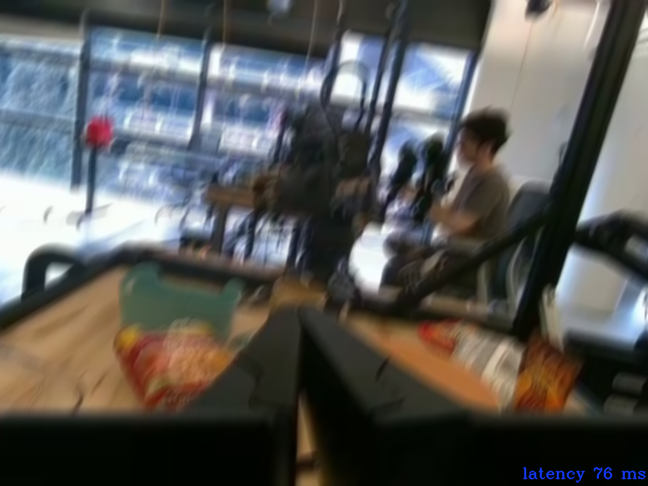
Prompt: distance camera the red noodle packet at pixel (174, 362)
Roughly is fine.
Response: roughly 418 mm

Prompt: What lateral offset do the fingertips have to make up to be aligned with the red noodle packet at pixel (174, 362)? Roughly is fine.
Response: 96 mm to the left

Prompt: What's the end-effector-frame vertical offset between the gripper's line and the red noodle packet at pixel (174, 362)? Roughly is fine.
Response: 190 mm down

